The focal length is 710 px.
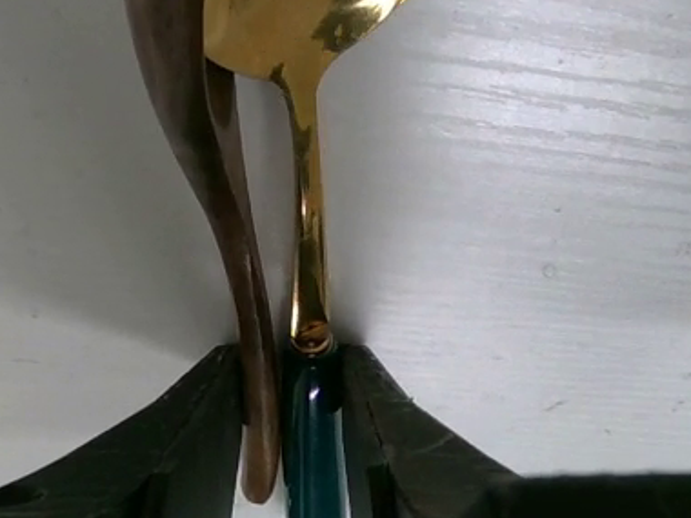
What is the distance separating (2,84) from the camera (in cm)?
10.1

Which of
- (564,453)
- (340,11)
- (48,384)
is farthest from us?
(564,453)

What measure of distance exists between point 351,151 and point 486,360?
0.06 metres

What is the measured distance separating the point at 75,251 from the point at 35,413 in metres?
0.06

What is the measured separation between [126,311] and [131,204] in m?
0.03

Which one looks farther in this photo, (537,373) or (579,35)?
(537,373)

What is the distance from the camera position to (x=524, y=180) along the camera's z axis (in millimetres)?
118

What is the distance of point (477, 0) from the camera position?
3.81 inches

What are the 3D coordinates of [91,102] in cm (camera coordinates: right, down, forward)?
(-3.8, -2.3, 10.4)

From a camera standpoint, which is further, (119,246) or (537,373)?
(537,373)

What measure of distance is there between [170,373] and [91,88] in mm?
68

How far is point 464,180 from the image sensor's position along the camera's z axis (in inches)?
4.63

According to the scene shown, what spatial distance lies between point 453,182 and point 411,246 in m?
0.01

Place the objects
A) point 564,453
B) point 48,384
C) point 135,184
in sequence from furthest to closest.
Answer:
point 564,453
point 48,384
point 135,184

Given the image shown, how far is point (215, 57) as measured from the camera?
0.311 feet

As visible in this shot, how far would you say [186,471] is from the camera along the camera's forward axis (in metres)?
0.09

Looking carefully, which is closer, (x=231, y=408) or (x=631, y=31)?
(x=631, y=31)

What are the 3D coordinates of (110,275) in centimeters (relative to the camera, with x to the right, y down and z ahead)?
(-4.3, 0.3, 12.9)

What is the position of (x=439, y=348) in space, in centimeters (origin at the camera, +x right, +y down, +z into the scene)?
(1.9, 1.8, 14.8)

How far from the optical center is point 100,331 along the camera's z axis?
13.9 centimetres

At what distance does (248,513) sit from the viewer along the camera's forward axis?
0.20 meters

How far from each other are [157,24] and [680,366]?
0.419 feet

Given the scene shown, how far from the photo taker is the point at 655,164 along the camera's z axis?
11.7 cm
